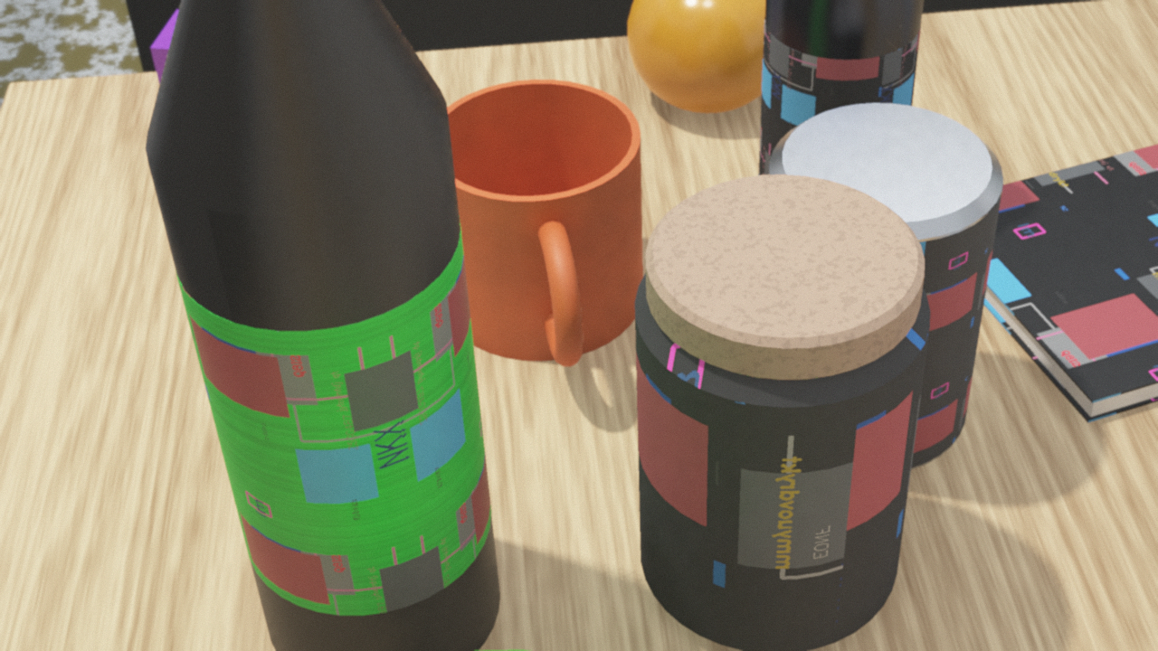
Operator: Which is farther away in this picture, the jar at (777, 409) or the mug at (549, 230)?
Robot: The mug, it's more distant.
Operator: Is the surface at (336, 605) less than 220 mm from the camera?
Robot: no
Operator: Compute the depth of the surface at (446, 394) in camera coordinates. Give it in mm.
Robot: Approximately 444 mm.
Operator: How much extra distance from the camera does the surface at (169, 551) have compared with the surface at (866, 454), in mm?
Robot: Just about 99 mm.
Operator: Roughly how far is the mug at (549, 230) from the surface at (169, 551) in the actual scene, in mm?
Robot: 170 mm
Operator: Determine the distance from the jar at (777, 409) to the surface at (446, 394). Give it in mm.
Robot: I'd say 89 mm.
